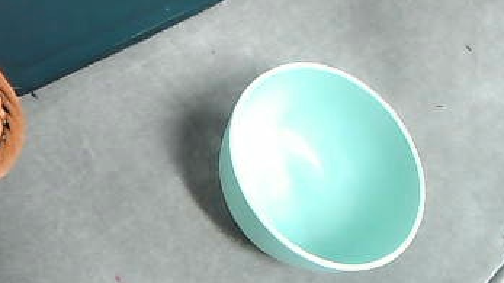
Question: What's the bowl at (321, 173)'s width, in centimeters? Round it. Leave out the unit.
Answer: 12

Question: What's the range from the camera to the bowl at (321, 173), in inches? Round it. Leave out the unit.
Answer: 17

